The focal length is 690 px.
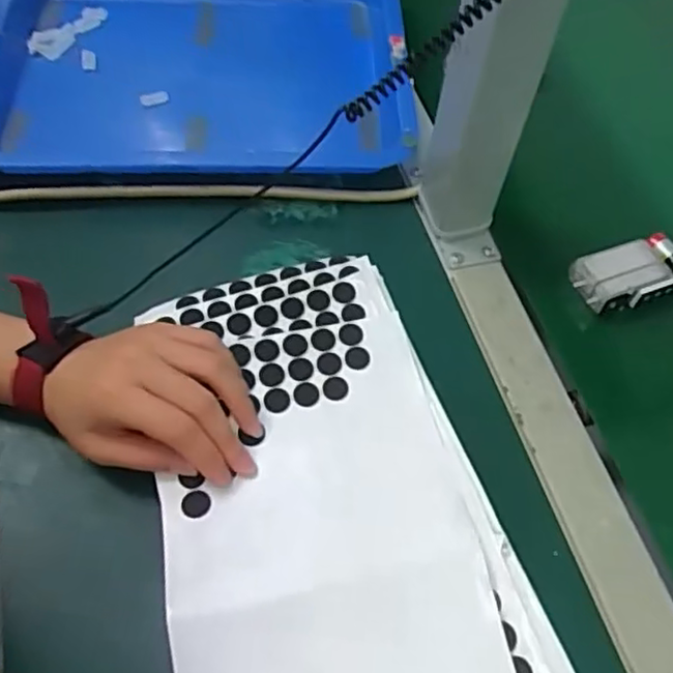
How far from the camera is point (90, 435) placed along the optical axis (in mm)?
366

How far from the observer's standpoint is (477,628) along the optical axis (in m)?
0.321

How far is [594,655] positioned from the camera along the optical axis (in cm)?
34.5

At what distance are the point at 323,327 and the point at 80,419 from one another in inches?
5.69

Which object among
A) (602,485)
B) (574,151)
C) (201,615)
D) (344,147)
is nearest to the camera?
(201,615)

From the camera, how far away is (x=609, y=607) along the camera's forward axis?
0.365 meters

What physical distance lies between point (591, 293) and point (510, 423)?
0.112m

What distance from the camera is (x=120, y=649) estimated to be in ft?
1.171

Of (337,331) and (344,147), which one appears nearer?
(337,331)

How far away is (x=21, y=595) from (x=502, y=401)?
0.947ft

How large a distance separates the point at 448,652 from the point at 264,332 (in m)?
0.203

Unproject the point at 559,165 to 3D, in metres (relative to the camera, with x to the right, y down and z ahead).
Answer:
(0.261, -0.200, 0.797)

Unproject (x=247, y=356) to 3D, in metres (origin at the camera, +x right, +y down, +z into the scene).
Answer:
(-0.052, 0.012, 0.409)

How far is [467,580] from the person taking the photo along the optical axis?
0.330 m

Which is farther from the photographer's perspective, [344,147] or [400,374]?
[344,147]

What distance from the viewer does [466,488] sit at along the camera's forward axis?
36.0 cm

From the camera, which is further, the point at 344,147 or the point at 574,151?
the point at 574,151

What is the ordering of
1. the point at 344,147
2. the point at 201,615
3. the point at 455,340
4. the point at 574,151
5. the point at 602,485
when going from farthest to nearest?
the point at 574,151 → the point at 344,147 → the point at 455,340 → the point at 602,485 → the point at 201,615

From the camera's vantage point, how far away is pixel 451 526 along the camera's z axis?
1.131 ft

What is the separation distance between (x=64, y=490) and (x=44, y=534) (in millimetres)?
25

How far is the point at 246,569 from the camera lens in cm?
33.9

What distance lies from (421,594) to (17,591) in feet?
0.686

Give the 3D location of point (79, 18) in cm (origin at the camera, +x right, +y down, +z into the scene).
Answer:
(-22.0, -27.4, 60.4)
